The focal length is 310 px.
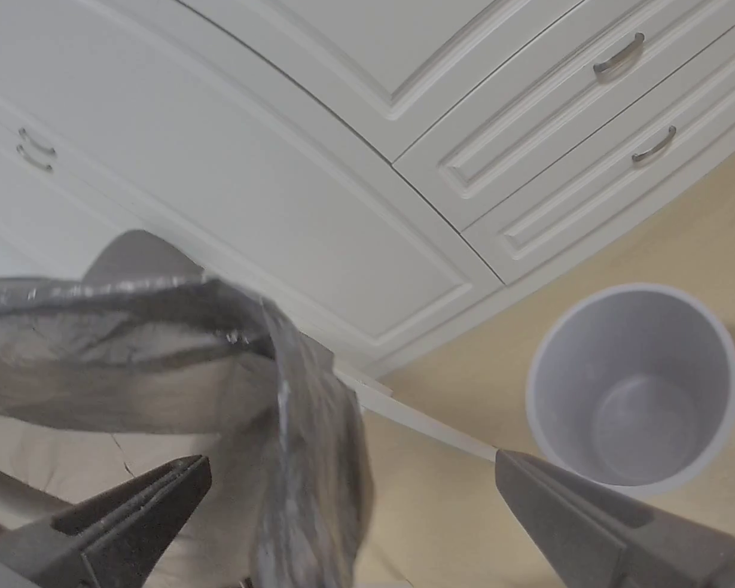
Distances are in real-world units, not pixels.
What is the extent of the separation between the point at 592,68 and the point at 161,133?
69.1 centimetres

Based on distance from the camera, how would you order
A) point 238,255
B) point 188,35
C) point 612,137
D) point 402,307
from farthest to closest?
point 402,307 > point 238,255 > point 612,137 > point 188,35

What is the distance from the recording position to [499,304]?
69.8cm

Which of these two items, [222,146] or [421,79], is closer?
[421,79]

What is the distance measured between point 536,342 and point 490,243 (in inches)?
9.23

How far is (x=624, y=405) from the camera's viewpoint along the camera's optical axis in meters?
0.408

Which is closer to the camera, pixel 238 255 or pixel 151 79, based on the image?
pixel 151 79

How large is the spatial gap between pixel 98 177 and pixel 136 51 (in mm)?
268

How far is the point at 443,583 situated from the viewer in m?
0.443

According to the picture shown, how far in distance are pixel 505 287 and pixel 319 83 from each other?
0.541 meters

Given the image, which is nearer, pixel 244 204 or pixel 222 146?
pixel 222 146

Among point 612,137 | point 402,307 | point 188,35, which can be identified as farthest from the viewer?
point 402,307

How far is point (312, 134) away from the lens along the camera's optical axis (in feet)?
1.459

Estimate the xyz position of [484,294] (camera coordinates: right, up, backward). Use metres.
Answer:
(0.263, 0.000, -0.676)

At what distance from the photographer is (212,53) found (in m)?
0.348

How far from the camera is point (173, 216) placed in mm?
535

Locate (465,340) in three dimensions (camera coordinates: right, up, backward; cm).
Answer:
(24.9, -11.6, -76.5)

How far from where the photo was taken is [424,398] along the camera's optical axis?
2.506ft

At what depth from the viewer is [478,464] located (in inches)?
21.82

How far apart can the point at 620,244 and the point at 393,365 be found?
641 millimetres

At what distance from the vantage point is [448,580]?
440 mm

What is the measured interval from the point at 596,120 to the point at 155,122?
2.367 ft

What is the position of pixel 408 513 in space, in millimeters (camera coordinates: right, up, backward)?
(97, -484, -595)
